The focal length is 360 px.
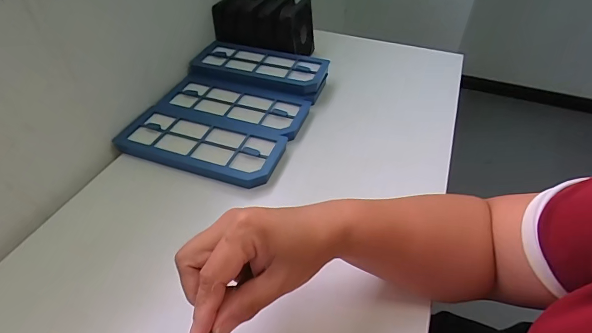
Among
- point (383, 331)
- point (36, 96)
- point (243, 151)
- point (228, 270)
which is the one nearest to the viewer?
point (228, 270)

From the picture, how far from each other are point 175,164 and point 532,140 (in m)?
1.69

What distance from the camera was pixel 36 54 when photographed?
34.3cm

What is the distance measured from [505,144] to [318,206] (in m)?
1.60

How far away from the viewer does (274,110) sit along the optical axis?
19.98 inches

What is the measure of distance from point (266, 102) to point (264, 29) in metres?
0.14

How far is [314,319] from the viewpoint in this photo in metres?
0.31

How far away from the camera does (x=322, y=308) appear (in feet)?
1.03

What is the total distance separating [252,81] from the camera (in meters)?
0.54

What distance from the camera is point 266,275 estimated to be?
23.1 centimetres

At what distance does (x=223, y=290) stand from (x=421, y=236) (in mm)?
160

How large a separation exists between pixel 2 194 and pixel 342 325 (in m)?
0.34

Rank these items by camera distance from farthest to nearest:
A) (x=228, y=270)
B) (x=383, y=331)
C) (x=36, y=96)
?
(x=36, y=96), (x=383, y=331), (x=228, y=270)

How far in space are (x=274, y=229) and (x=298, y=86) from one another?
33.8 cm

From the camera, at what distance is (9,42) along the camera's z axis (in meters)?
0.32

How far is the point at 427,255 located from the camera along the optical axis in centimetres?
28.7

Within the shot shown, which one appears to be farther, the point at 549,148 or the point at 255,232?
the point at 549,148

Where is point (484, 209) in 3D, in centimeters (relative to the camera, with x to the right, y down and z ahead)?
(16.5, 3.8, 31.6)

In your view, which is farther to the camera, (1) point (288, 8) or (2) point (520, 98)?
(2) point (520, 98)

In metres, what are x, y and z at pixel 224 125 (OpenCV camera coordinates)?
(-0.097, -0.055, 0.487)

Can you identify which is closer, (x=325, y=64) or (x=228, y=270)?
(x=228, y=270)

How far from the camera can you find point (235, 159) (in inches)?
17.66

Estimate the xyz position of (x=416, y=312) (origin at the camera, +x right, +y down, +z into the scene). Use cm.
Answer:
(10.7, 13.1, 32.2)
